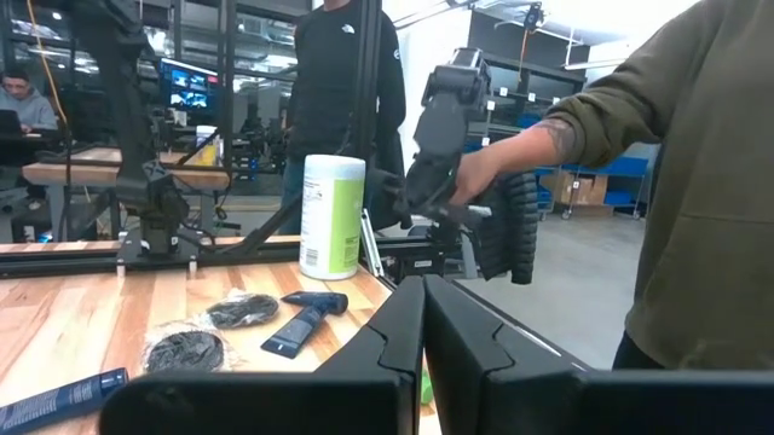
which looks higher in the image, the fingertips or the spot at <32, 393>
the fingertips
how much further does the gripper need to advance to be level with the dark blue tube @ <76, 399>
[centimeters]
17.4
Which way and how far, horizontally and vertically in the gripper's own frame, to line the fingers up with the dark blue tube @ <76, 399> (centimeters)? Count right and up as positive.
[-29.1, -21.3]
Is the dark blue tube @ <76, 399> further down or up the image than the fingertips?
down
